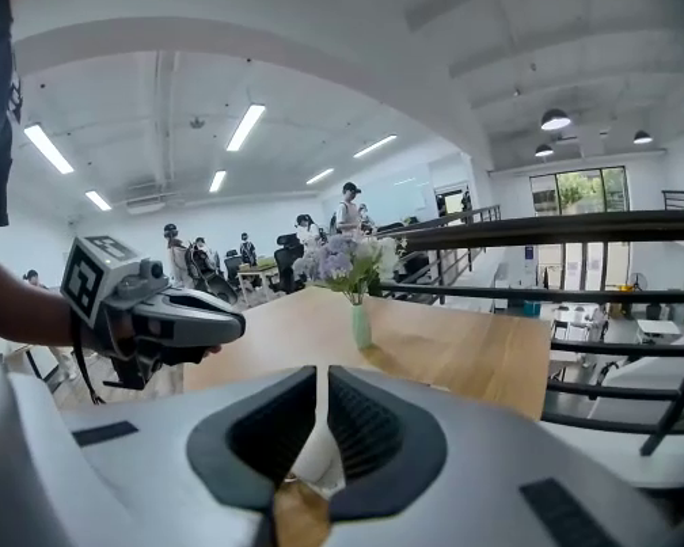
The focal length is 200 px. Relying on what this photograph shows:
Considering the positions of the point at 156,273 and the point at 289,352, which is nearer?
the point at 156,273

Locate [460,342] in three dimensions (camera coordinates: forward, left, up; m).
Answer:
(0.481, -0.304, -0.177)

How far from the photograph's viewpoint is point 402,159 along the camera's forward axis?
15.801 ft

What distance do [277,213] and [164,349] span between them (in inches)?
227.59

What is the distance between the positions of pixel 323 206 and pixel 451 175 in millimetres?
3487

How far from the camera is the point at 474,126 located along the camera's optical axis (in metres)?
3.41

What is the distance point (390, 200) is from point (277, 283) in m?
3.67

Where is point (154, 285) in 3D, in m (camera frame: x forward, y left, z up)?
(0.170, 0.202, -0.016)

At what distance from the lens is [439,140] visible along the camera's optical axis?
14.094 ft

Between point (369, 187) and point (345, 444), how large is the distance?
19.225 ft

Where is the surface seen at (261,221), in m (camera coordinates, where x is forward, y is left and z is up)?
(5.226, 2.203, 1.412)

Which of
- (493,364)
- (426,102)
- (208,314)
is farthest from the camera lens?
(426,102)

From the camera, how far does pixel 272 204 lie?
17.607 ft

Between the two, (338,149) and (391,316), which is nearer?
(391,316)

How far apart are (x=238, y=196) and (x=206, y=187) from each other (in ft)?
2.85

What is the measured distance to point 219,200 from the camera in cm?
468.7

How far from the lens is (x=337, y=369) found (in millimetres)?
105

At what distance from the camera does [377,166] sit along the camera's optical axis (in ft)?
17.10

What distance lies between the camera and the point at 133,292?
142 mm

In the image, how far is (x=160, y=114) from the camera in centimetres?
180.1

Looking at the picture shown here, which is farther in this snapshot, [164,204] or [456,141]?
[164,204]

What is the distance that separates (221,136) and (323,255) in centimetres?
426.9

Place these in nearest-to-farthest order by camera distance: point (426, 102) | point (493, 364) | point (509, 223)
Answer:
point (493, 364) < point (509, 223) < point (426, 102)
